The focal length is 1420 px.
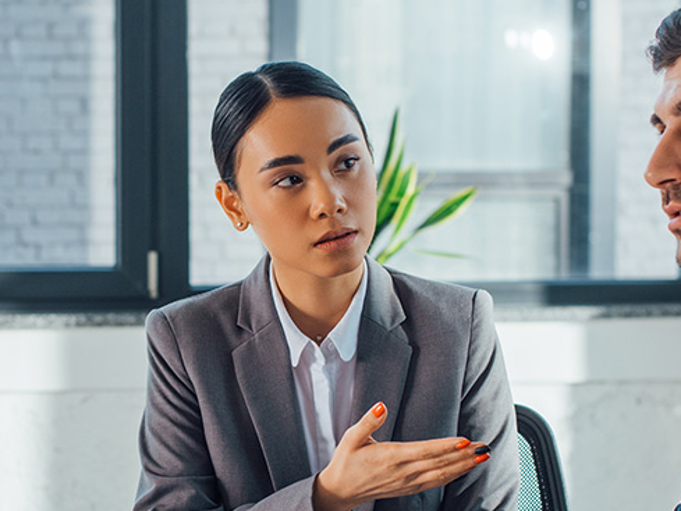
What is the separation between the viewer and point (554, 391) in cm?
392

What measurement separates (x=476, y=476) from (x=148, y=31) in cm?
207

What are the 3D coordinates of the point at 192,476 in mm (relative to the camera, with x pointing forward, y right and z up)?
(2095, -220, -331)

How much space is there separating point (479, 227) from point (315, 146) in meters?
2.48

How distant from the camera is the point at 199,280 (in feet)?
14.6

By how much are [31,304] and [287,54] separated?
1497 mm

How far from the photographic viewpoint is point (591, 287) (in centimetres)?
407

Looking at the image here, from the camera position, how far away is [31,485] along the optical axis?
11.7ft

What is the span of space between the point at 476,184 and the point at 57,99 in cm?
141

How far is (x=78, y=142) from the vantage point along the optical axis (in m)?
4.00

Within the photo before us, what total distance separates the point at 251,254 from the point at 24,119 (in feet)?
3.02

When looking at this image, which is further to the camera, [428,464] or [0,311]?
[0,311]

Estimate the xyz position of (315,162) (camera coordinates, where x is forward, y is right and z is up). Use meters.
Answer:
(2.20, -0.04, 0.14)

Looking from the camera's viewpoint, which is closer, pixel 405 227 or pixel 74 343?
pixel 74 343

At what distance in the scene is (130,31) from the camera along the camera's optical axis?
3779mm

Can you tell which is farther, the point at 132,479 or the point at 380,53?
the point at 380,53

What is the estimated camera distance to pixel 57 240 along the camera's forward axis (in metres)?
3.96

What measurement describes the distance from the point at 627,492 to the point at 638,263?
0.98 m

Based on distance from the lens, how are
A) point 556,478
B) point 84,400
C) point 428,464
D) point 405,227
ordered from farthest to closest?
point 405,227, point 84,400, point 556,478, point 428,464

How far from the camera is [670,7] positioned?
177 inches

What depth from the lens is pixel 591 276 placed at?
4526mm

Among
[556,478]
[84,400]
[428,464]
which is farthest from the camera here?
[84,400]

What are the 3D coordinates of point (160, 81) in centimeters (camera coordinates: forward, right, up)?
(379, -48, 46)
